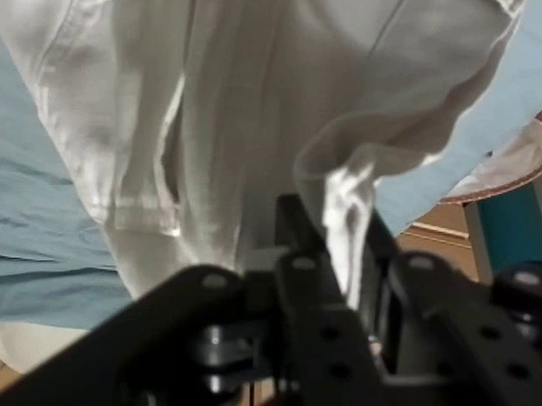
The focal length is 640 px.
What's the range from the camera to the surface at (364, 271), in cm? Approximately 15.0 centimetres
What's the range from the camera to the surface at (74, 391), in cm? Approximately 9.1 centimetres
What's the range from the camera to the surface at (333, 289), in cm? Approximately 12.4 centimetres
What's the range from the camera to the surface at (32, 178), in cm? Approximately 101.5 centimetres
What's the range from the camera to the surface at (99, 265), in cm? Approximately 125.4 centimetres
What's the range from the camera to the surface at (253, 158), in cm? Approximately 18.5 centimetres
